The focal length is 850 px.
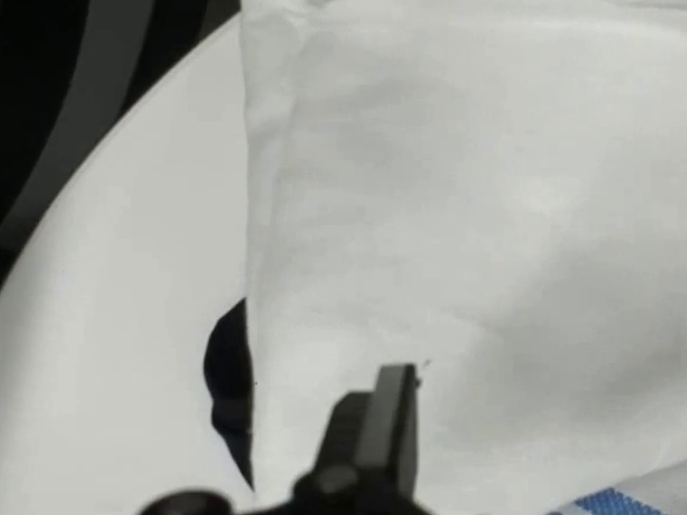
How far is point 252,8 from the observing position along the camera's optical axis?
0.924 ft

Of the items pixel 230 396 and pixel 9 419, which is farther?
pixel 9 419

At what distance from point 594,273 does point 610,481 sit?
58 mm

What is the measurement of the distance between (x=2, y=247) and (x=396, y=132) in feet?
1.856

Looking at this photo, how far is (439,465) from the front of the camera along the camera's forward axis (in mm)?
228

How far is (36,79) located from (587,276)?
51.5 cm

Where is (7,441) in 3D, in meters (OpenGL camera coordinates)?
(-0.154, -0.087, -0.426)

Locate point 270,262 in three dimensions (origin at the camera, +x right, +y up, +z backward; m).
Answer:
(-0.021, -0.002, -0.260)

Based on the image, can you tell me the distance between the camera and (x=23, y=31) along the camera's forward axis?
1.995 feet

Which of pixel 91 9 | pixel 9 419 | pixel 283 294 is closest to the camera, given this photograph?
pixel 283 294

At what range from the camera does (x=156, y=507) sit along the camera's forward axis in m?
0.112

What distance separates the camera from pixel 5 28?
59.4 cm

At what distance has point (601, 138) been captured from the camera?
9.29 inches

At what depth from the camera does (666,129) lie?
0.230 meters

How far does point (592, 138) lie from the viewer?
0.237m

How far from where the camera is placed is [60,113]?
27.59 inches

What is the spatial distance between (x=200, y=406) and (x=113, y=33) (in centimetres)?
41.4

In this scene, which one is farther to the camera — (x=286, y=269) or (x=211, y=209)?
(x=211, y=209)

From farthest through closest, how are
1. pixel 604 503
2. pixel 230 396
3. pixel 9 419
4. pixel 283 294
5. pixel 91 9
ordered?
1. pixel 91 9
2. pixel 9 419
3. pixel 230 396
4. pixel 283 294
5. pixel 604 503

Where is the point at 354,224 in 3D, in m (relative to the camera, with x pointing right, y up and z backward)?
(0.004, 0.010, -0.254)

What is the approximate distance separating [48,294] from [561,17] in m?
0.251

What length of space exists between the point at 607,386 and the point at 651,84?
0.281 feet
